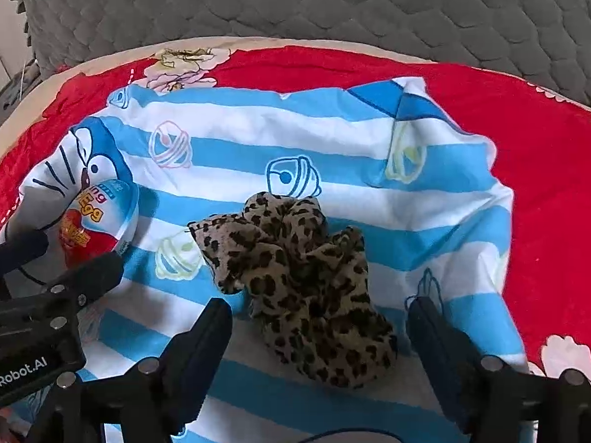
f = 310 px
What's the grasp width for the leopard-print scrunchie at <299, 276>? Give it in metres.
I'd estimate 0.056 m.
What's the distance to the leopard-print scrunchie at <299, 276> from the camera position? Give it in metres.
It's about 0.123 m away.
